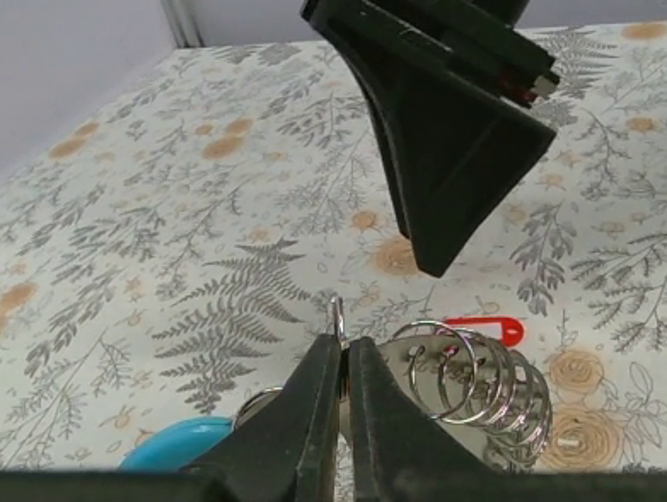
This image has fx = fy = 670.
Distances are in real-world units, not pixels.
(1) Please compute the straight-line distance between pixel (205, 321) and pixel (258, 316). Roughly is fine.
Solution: 4cm
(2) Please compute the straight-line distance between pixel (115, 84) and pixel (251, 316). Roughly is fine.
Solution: 53cm
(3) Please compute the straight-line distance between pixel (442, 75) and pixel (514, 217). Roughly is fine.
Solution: 22cm
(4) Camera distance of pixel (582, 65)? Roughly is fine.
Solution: 59cm
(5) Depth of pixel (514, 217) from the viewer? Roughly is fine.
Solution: 44cm
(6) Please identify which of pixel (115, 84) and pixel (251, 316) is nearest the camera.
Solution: pixel (251, 316)
